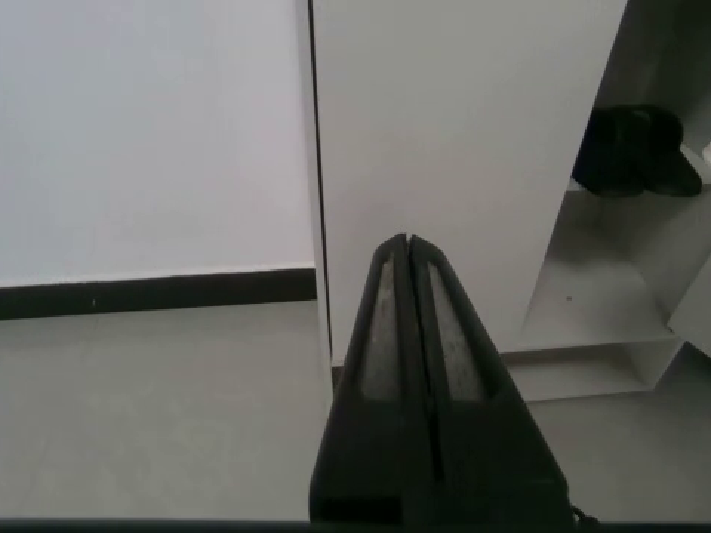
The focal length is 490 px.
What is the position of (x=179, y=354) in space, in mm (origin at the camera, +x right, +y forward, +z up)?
(-256, 716, -129)

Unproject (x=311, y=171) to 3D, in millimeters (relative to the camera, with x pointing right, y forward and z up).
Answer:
(-32, 367, 72)

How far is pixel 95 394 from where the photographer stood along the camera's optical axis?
671 mm

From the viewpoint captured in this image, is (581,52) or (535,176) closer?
(581,52)

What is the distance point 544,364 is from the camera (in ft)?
2.221

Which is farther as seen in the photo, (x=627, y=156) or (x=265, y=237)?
(x=265, y=237)

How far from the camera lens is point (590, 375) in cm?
66.5

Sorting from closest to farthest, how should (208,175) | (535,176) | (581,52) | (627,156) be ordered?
(581,52)
(535,176)
(627,156)
(208,175)

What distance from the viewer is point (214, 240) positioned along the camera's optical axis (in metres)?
0.711

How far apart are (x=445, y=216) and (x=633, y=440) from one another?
1.432ft

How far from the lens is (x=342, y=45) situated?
31.5 cm

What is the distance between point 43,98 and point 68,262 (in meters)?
0.245

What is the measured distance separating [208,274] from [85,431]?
0.861ft

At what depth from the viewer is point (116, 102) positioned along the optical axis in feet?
1.892

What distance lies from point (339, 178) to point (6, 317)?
66.2cm

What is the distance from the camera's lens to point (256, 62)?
0.560 meters

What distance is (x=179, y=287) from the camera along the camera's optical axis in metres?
0.750

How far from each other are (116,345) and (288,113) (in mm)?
431

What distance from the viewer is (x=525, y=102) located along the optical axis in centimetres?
35.8

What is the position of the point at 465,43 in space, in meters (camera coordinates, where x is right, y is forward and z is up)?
(0.074, 0.325, 0.150)

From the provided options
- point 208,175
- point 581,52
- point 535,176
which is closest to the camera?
point 581,52

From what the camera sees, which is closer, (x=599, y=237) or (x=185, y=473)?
(x=185, y=473)

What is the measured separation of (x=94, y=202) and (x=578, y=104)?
23.47 inches
